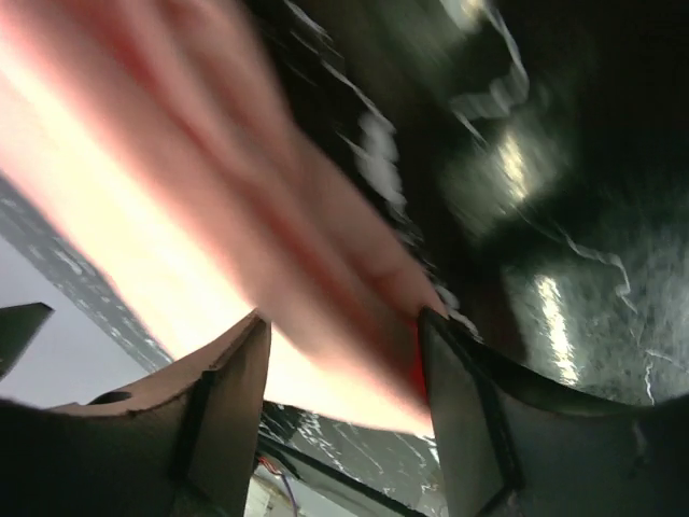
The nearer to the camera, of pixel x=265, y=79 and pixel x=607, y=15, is pixel x=607, y=15.
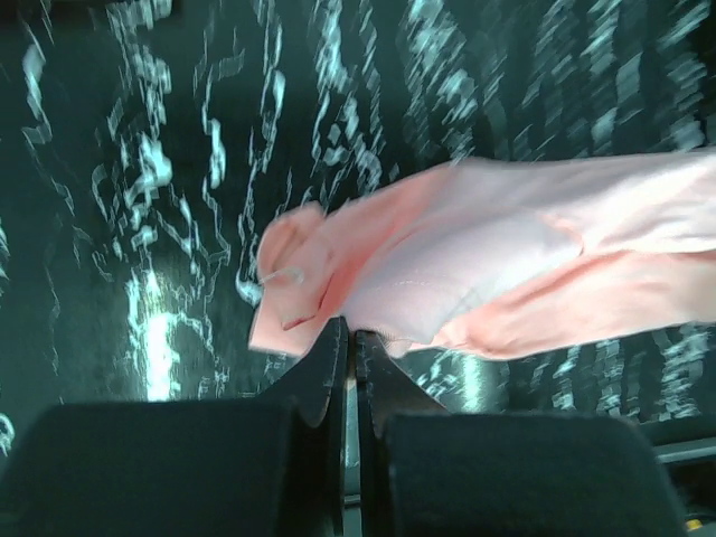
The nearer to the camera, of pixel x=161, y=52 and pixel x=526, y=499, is pixel x=526, y=499.
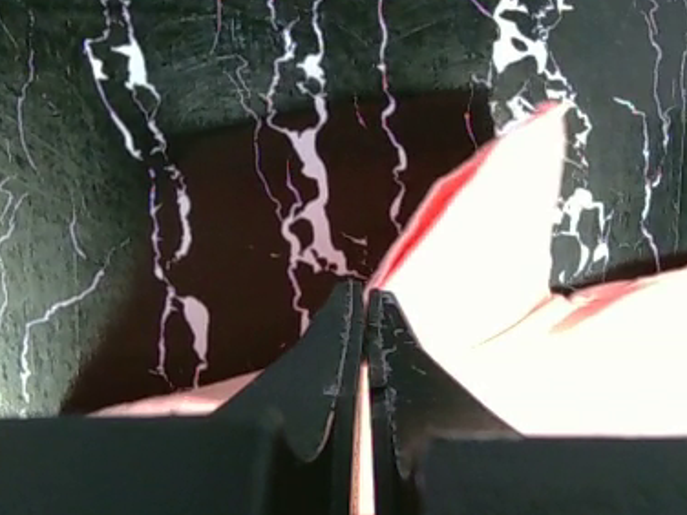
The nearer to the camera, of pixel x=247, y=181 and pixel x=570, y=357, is pixel x=247, y=181.
